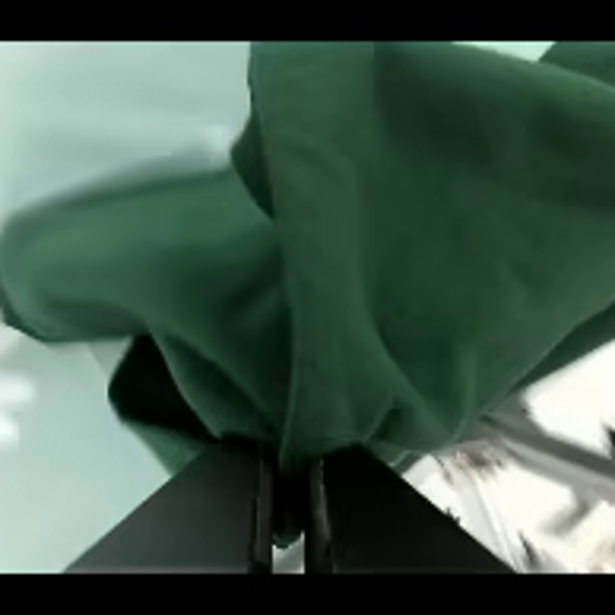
Q1. how far the spot at <115, 432> from the spot at <122, 442>
In cm, please.
A1. about 0.6 centimeters

Q2. How far off is the spot at <201, 74> from whoever took this picture (cm)?
A2. about 34.6 centimeters

Q3. How far from the camera would you say the spot at <122, 442> is (cm)?
A3. about 33.9 centimeters

Q4. what depth is the spot at <33, 537> at
In cm, please.
A4. about 32.5 centimeters

